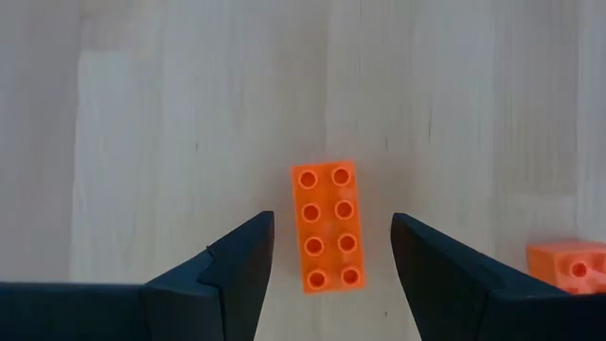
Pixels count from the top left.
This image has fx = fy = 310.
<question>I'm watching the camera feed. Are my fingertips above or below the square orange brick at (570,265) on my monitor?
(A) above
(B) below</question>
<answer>A</answer>
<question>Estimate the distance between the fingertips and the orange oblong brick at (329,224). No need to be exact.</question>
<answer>4 cm</answer>
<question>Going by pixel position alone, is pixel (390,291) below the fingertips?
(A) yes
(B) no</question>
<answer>A</answer>
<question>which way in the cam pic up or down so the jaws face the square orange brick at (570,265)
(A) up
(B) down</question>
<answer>B</answer>
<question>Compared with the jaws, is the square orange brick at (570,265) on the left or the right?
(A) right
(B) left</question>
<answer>A</answer>
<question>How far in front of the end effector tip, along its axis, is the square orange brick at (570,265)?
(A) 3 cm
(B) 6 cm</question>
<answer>A</answer>
